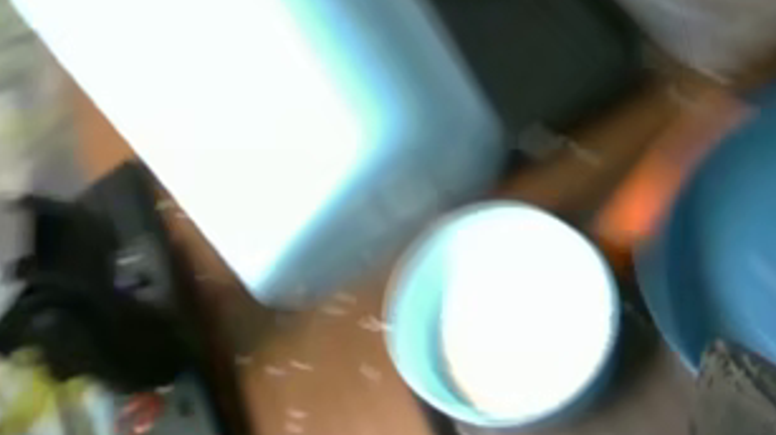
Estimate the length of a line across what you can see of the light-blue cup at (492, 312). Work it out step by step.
True span ≈ 12.9 cm
Endpoints: (392, 279), (612, 352)
Apparent span = √((612 - 392)² + (352 - 279)²) = 232 px
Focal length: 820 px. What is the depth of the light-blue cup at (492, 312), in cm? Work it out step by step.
Distance = focal length · true span / apparent span = 820 · 12.9 / 232 = 45.6 cm
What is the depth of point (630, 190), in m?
0.491
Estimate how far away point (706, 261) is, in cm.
43.7
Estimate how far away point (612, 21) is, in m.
0.561
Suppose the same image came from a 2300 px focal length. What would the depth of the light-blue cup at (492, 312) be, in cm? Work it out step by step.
Distance = focal length · true span / apparent span = 2300 · 12.9 / 232 = 127.9 cm
